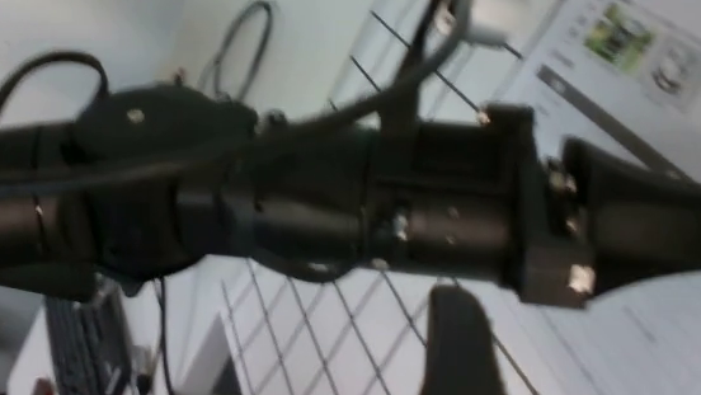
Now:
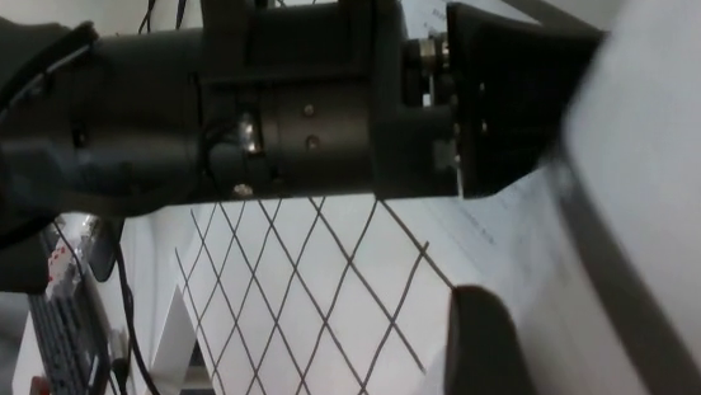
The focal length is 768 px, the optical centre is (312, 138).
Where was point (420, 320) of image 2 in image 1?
hidden
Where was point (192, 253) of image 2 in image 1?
[240, 286]
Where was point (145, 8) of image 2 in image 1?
[218, 45]
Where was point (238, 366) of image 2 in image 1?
out of view
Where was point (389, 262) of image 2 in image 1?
hidden
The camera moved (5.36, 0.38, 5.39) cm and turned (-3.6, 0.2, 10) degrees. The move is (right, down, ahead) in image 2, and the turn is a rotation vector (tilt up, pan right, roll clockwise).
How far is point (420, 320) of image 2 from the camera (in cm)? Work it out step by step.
In image 1: hidden, so can't triangulate
Estimated depth ≈ 34.7 cm
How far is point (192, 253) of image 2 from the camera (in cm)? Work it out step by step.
In image 1: (240, 286)
Lens distortion: small
Corrected for the turn = (240, 286) rotated by (3.6, -0.2, -10) degrees = (260, 247)
Shift in x = 260 - 192 = 68 px
Pixels from centre = 260 - 312 = -52 px
Depth = (focal length * move right - pixels from centre * move ahead) / shift = (768 * 5.36 - (-52) * 5.39) / 68 = (4116.48 - (-280.28)) / 68 = 4396.76 / 68 = 64.7 cm
